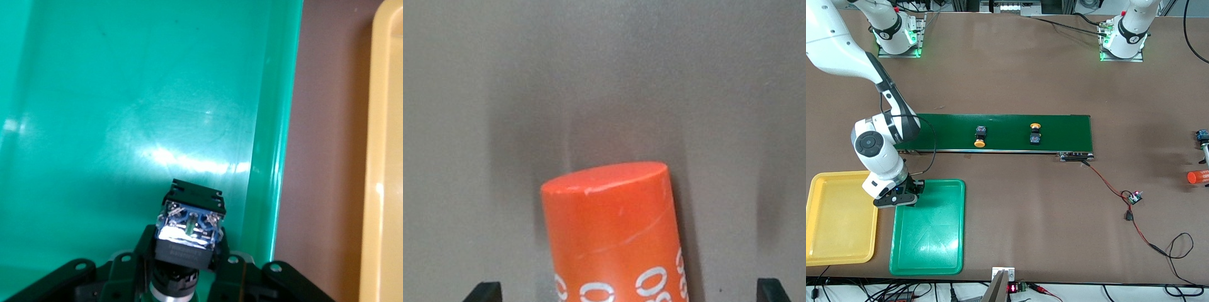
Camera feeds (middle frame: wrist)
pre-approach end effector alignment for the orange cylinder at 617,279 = Left by 0.1 inches and up by 0.6 inches.
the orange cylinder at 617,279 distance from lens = 5.5 inches.
